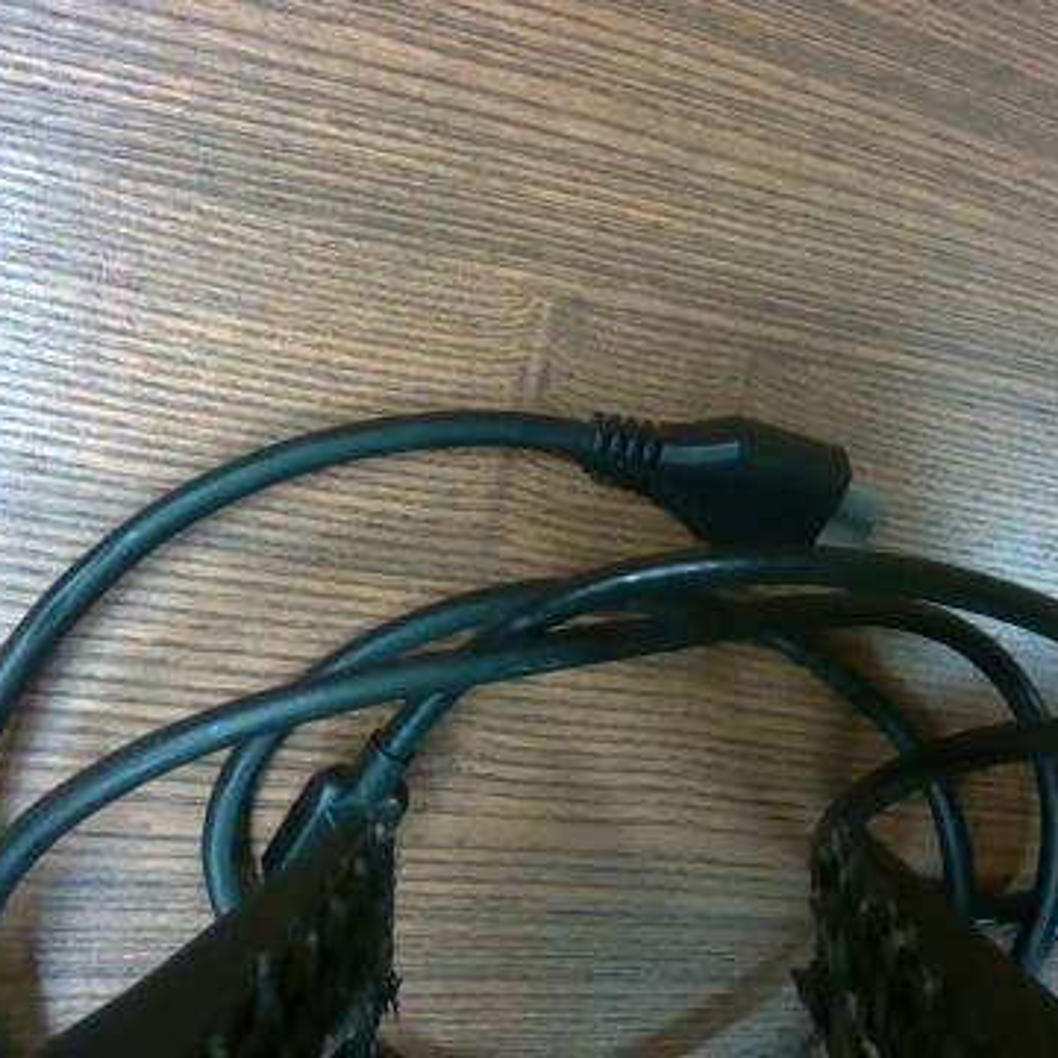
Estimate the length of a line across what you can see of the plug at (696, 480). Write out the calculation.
Actual span ~ 4.1 cm
Edges: (603, 479), (850, 484)
Span in the image = sqrt((850 - 603)**2 + (484 - 479)**2) = 247 px
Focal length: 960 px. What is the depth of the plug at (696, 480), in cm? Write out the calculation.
Distance = focal length * actual span / span in the image = 960 * 4.1 / 247 = 15.9 cm
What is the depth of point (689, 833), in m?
0.174
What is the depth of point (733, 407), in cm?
16.8
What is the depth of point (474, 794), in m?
0.161
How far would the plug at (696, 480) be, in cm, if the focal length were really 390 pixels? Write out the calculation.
Distance = focal length * actual span / span in the image = 390 * 4.1 / 247 = 6.5 cm
